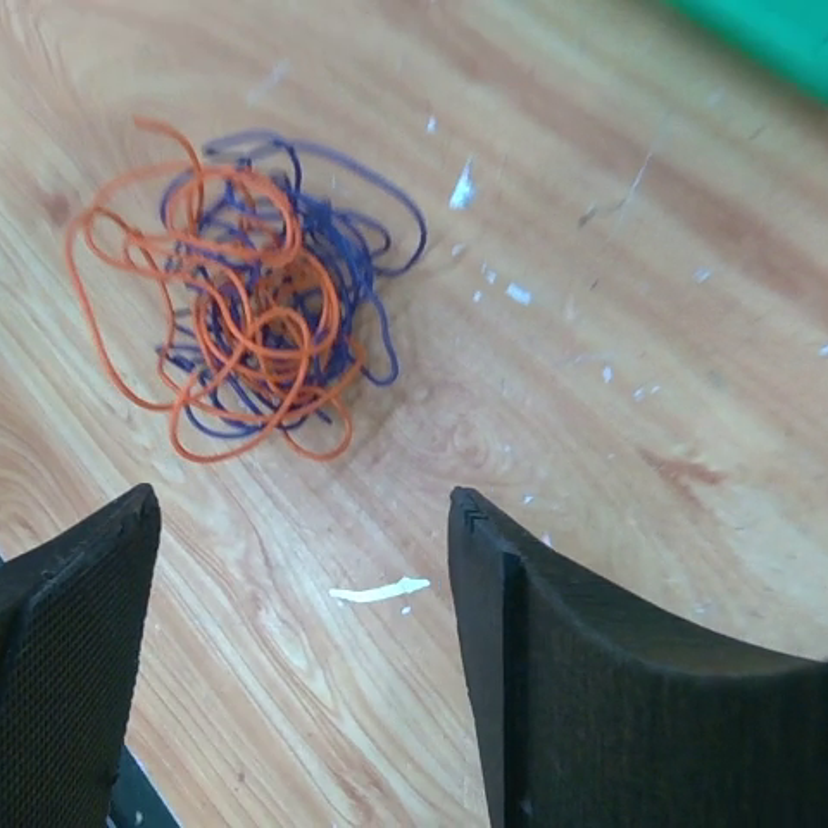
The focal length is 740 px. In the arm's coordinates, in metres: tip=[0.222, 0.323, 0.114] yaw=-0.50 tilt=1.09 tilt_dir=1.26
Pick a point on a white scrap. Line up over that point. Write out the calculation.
White scrap: pixel (409, 585)
Spot straight below the gripper: (420, 525)
Gap right in the picture ≈ -0.004 m
Gap up in the picture ≈ -0.019 m
Picture right, in the arm's axes = (cos(yaw), sin(yaw)) = (cos(-0.50), sin(-0.50)) = (0.878, -0.479)
Picture up, in the arm's axes = (-sin(yaw), cos(yaw)) = (0.479, 0.878)
Move = gap right × picture right + gap up × picture up = -0.004 × (0.878, -0.479) + (-0.019) × (0.479, 0.878) = (-0.013, -0.015) m
New position = tip + move = (0.222, 0.323) + (-0.013, -0.015) = (0.209, 0.308) m
Length of the move = √((-0.013)² + (-0.015)²) = 0.01985 m
Lined up before moving (within 0.02 m)? 0.01985 < 0.02, so yes
